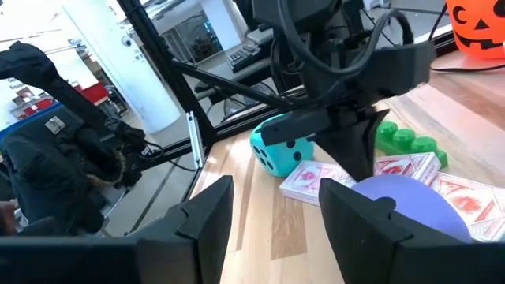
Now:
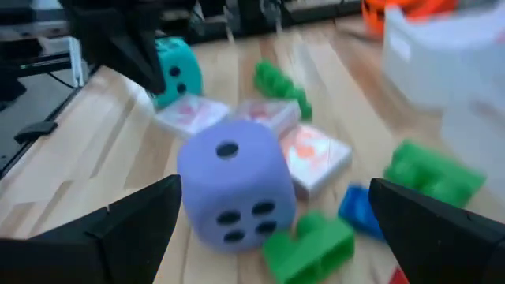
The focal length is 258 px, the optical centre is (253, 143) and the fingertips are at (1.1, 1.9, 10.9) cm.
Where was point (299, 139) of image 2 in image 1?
[449, 190]
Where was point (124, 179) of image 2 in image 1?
[269, 249]
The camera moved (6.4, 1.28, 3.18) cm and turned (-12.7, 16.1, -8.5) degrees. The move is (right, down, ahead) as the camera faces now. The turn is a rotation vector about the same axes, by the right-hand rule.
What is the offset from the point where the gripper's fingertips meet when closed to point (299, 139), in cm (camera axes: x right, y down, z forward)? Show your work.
Same point in image 1: (449, 190)
Lens distortion: small
With the camera's turn undone = (449, 190) rotated by (12.7, -16.1, 8.5) degrees = (346, 149)
Disparity in x = 346 - 299 = 47 px
Pixels from centre = 346 - 253 = 93 px
Depth = (focal length × move right - pixels from centre × move ahead) / disparity = (258 × 6.4 - 93 × 3.18) / 47 = (1651.2 - 295.74) / 47 = 1355.46 / 47 = 28.8 cm
Right of the camera = (x - centre x) × depth / focal length = (299 - 253) × 28.8 / 258 = 5.1 cm
Down from the camera = (y - centre y) × depth / focal length = (139 - 143) × 28.8 / 258 = -0.4 cm
From the fingertips = (right, down, depth) - fingertips = (5.1, -0.4, 28.8) - (1.1, 1.9, 10.9) = (4.0, -2.3, 17.9) cm
Between the fingers? no
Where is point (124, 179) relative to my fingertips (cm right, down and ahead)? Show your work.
Same point in image 1: (269, 249)
Lens distortion: small
With the camera's turn undone = (269, 249) rotated by (12.7, -16.1, 8.5) degrees = (185, 185)
Disparity in x = 185 - 124 = 61 px
Pixels from centre = 185 - 253 = -68 px
Depth = (focal length × move right - pixels from centre × move ahead) / disparity = (258 × 6.4 - (-68) × 3.18) / 61 = (1651.2 - (-216.24)) / 61 = 1867.44 / 61 = 30.6 cm
Right of the camera ≈ -15.4 cm
Down from the camera ≈ 4.3 cm
From the fingertips = (right, down, depth) - fingertips = (-15.4, 4.3, 30.6) - (1.1, 1.9, 10.9) = (-16.5, 2.4, 19.7) cm
Between the fingers? no
